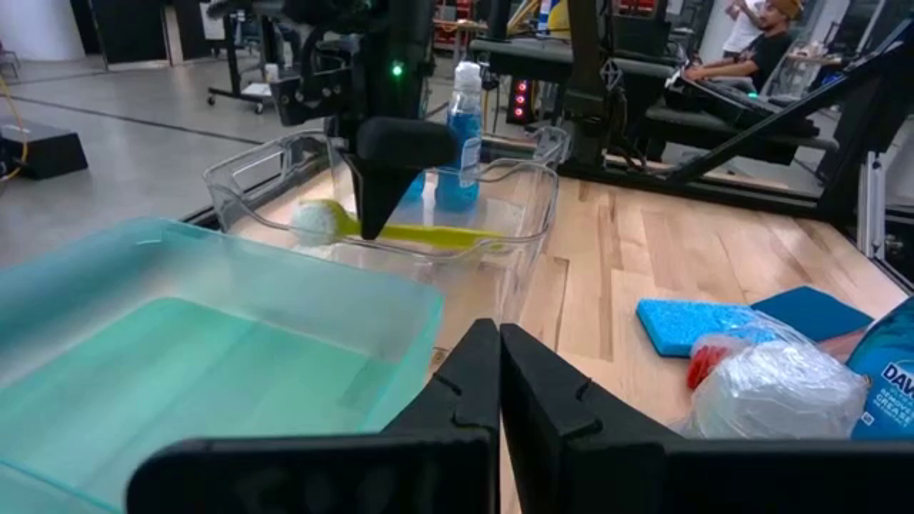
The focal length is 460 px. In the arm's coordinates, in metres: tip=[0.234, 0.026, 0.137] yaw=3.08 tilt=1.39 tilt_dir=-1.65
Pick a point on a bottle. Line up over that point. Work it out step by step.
Bottle: at (467, 83)
Spot straight below the gripper: below the picture
Gap right in the picture ≈ -0.004 m
Gap up in the picture ≈ 0.417 m
Picture right, in the arm's axes = (cos(yaw), sin(yaw)) = (cos(3.08), sin(3.08)) = (-0.998, 0.062)
Picture up, in the arm's axes = (-sin(yaw), cos(yaw)) = (-0.062, -0.998)
Move = gap right * picture right + gap up * picture up = -0.004 * (-0.998, 0.062) + 0.417 * (-0.062, -0.998) = (-0.022, -0.416) m
New position = tip + move = (0.234, 0.026) + (-0.022, -0.416) = (0.212, -0.390) m
Distance to move = sqrt((-0.022)^2 + (-0.416)^2) = 0.417 m
Already lined up (within 0.02 m)? 0.417 >= 0.02, so no
